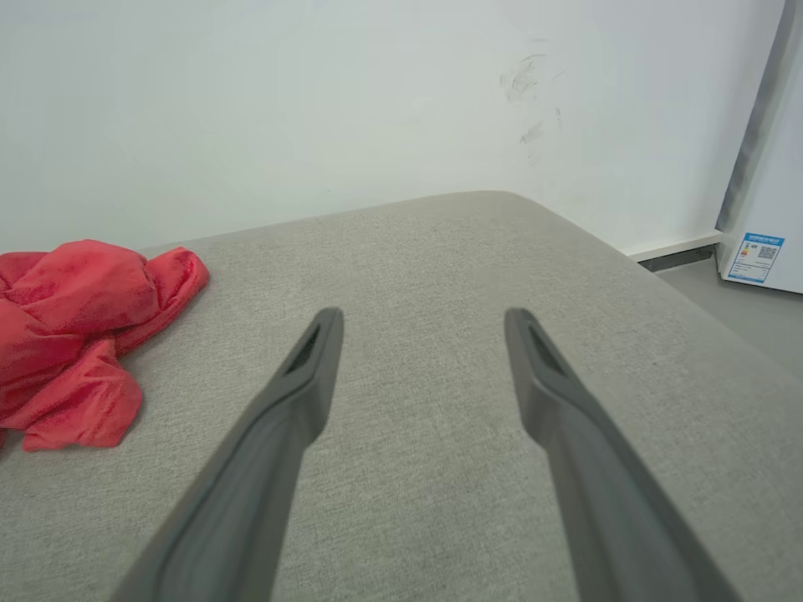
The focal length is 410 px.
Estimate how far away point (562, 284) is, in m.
0.341
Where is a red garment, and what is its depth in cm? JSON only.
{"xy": [13, 327], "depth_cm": 21.7}
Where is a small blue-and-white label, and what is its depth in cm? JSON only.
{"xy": [757, 253], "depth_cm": 80.9}
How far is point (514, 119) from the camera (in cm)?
68.3
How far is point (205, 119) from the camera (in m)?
0.568
